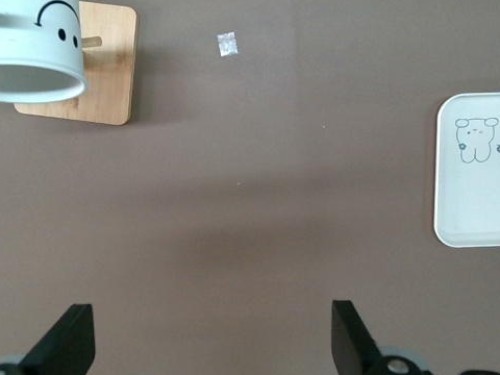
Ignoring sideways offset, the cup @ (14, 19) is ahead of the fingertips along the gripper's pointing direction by 12.2 centimeters.
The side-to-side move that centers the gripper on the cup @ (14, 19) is 14.4 centimeters left.
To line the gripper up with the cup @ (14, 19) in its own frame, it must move 14.7 centimeters up.
